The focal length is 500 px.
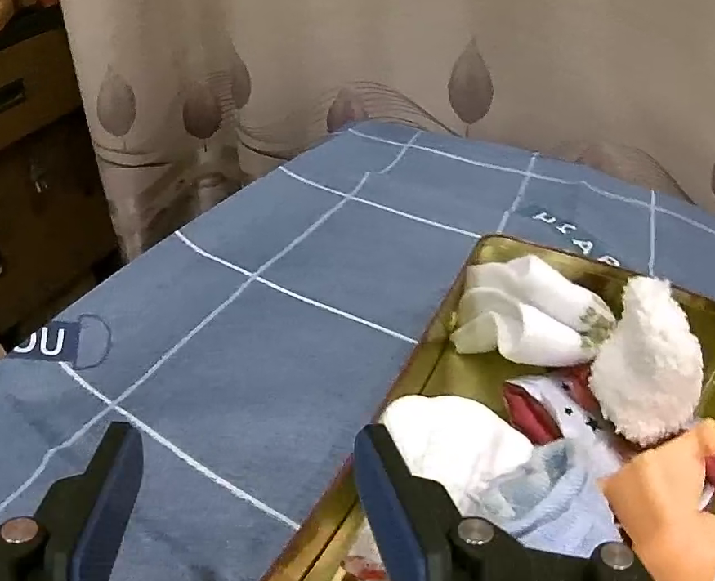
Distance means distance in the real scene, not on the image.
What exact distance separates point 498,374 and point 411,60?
35.7cm

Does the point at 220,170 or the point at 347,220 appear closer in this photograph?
the point at 347,220

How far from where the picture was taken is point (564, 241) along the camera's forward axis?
0.353m

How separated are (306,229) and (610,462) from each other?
0.848 feet

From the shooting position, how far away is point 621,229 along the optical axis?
36.7 centimetres

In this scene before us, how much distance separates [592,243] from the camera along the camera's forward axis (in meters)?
0.352

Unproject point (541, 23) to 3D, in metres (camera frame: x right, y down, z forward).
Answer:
(0.178, -0.236, 0.389)

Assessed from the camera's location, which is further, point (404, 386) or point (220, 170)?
point (220, 170)

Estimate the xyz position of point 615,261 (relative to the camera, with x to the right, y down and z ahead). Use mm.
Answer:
(192, -21, 335)

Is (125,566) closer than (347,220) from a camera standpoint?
Yes

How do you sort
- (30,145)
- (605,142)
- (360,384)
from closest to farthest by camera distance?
1. (360,384)
2. (605,142)
3. (30,145)

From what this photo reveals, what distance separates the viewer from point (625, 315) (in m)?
0.194

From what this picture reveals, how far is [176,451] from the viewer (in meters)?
0.214

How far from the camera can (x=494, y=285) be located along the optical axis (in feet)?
0.762

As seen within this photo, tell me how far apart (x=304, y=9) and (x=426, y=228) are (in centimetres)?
28.2

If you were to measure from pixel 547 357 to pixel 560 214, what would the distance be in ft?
0.686

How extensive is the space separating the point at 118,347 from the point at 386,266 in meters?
0.176

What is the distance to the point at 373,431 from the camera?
11.1 centimetres

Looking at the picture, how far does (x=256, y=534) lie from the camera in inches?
7.24

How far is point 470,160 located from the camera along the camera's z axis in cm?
45.7

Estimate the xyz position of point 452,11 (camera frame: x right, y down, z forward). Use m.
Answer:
(0.103, -0.262, 0.424)

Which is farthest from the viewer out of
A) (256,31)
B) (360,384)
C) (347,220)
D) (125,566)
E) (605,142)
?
(256,31)

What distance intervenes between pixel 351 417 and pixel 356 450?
123mm
